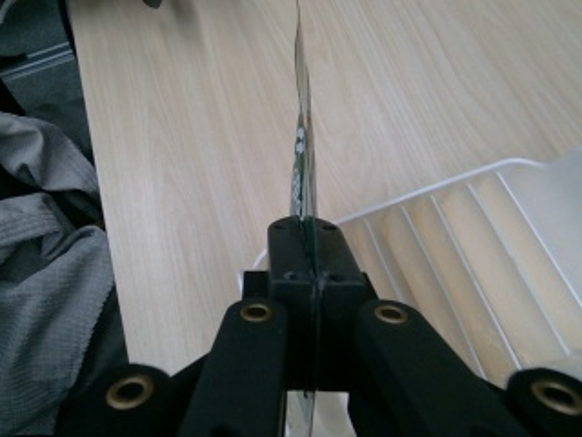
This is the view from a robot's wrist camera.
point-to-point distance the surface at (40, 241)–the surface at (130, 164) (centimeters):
15.0
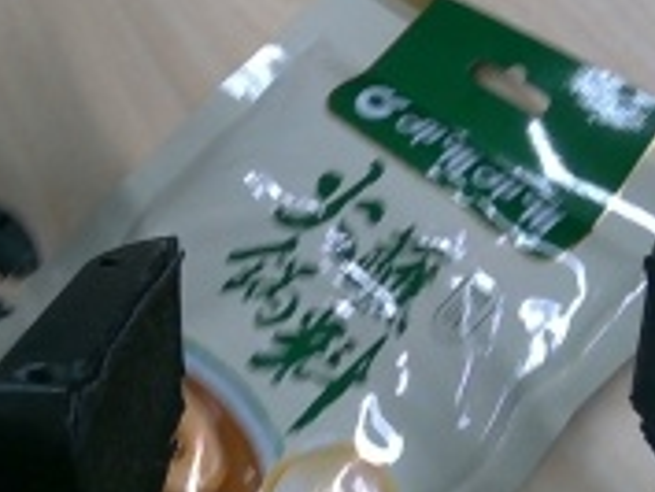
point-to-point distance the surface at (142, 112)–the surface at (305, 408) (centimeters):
10.4
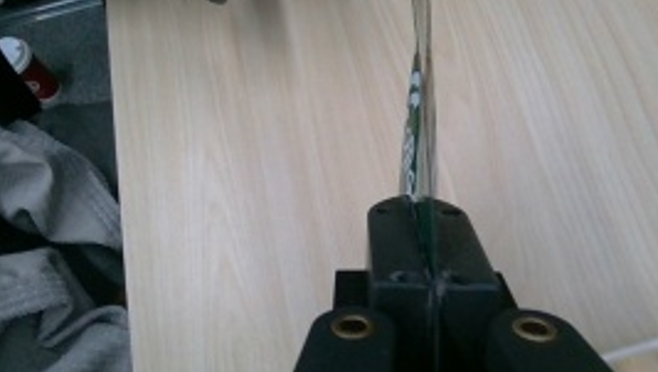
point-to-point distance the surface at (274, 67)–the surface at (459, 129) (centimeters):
14.7
